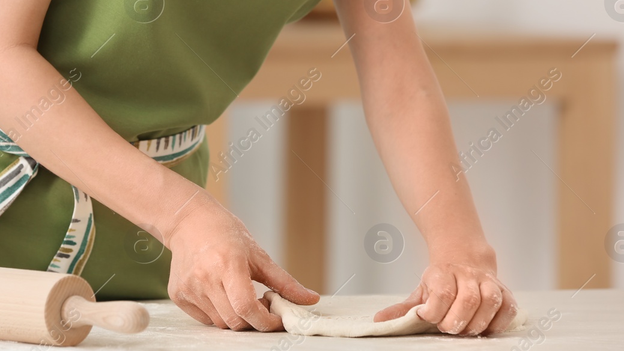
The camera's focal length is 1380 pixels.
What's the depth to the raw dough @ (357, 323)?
Its depth is about 1.5 m.

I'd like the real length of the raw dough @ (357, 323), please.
0.3 m, roughly.

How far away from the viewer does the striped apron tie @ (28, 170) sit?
It's 1.7 m away.

